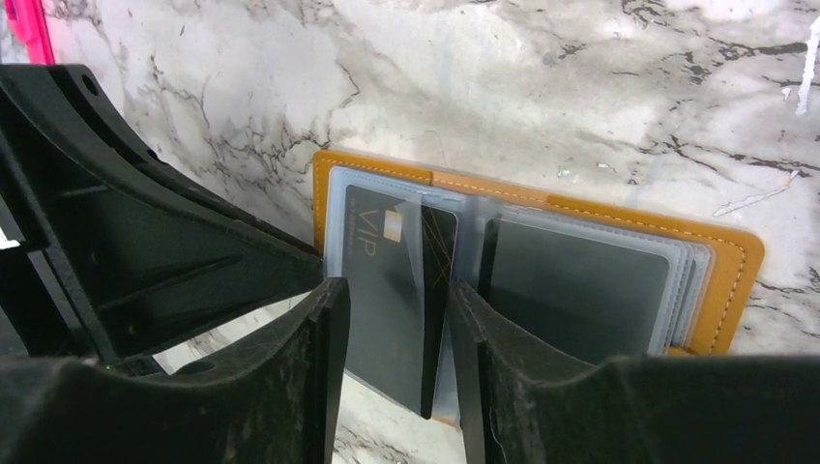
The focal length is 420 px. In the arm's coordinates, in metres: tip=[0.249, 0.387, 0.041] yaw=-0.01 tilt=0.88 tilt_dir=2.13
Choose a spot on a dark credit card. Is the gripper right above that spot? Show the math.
Dark credit card: at (391, 226)
Spot straight below the gripper: (416, 279)
Offset right in the picture ≈ -0.011 m
Offset up in the picture ≈ 0.020 m
Picture right, in the arm's axes = (cos(yaw), sin(yaw)) = (cos(-0.01), sin(-0.01)) = (1.000, -0.010)
Picture up, in the arm's axes = (-sin(yaw), cos(yaw)) = (0.010, 1.000)
Move = offset right * picture right + offset up * picture up = -0.011 * (1.000, -0.010) + 0.020 * (0.010, 1.000) = (-0.011, 0.020) m
Target = tip + move = (0.249, 0.387) + (-0.011, 0.020) = (0.238, 0.407) m
Length of the move = sqrt((-0.011)^2 + 0.020^2) = 0.023 m
Lined up (within 0.02 m)? 0.023 >= 0.02, so no
